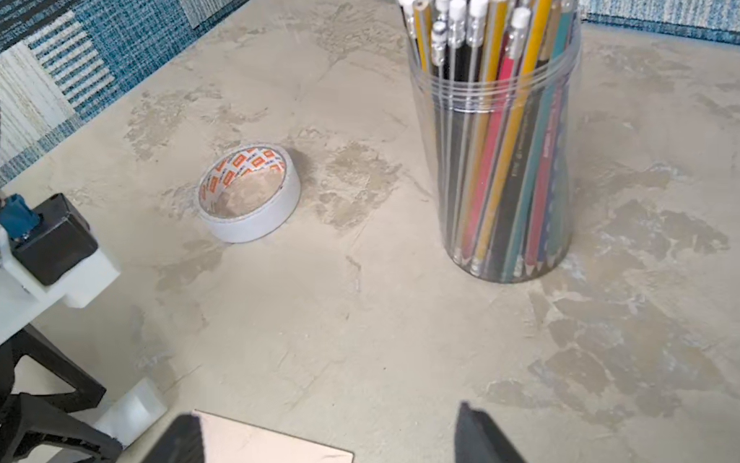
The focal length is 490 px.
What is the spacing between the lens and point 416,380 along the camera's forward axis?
30.4cm

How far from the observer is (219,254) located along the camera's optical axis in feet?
1.309

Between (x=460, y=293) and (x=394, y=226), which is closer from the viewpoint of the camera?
(x=460, y=293)

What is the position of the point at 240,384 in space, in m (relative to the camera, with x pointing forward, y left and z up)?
(0.328, 0.087, -0.092)

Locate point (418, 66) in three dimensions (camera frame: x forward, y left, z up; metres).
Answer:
(0.236, -0.023, 0.077)

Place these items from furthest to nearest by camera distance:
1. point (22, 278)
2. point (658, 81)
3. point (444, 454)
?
point (658, 81)
point (444, 454)
point (22, 278)

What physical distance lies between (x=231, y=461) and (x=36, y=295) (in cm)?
14.4

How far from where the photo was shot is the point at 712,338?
284mm

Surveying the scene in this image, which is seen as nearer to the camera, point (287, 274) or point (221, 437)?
point (221, 437)

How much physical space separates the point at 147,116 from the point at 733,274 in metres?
0.559

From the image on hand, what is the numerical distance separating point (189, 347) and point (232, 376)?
44 millimetres

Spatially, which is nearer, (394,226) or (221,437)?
(221,437)

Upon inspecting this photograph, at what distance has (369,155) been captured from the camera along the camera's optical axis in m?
0.430

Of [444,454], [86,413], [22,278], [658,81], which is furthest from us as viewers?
[658,81]

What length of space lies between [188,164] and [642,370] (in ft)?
1.340

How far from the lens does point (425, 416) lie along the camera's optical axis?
0.292m

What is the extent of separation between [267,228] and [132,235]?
142 mm

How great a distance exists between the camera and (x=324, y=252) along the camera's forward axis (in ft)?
1.233

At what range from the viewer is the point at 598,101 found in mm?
404

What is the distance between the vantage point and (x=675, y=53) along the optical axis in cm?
41.8

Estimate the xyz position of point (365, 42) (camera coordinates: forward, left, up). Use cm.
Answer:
(54.4, 0.6, 20.4)

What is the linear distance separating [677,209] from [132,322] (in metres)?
0.393

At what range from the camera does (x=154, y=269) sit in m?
0.406
